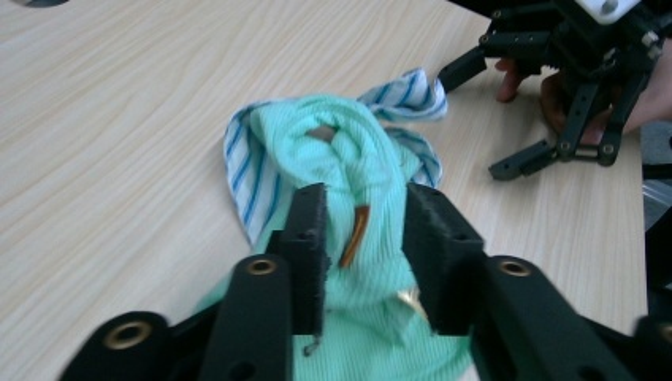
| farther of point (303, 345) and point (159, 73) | point (159, 73) |
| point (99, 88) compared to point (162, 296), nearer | point (162, 296) |
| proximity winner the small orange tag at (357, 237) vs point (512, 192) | small orange tag at (357, 237) |
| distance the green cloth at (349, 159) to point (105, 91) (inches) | 7.6 |
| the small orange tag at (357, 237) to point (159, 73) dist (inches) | 8.3 |
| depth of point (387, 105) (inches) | 8.4 |
